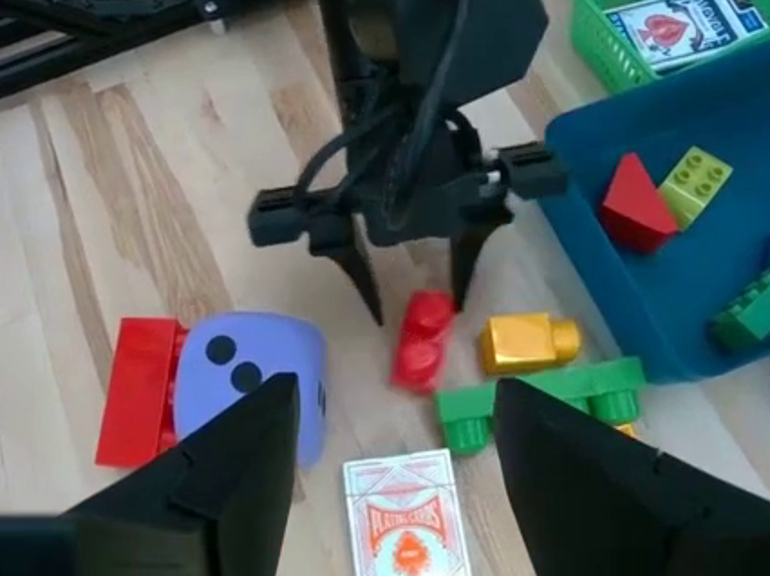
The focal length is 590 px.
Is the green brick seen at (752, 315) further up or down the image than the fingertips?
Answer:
In the image, the green brick seen at (752, 315) appears further up.
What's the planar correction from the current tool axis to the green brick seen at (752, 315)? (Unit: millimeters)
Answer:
The in-plane displacement from the gripper axis to the green brick seen at (752, 315) amounts to 245 millimeters to the right and 81 millimeters down.
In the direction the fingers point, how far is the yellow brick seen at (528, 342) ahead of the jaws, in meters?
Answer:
About 0.24 meters.
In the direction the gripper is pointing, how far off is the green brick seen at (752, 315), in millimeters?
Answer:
Still 240 millimeters.
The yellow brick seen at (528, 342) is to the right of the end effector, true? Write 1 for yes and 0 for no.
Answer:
1
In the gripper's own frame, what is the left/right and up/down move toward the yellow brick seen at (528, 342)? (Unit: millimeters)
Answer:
Shift 106 millimeters to the right and 98 millimeters down.
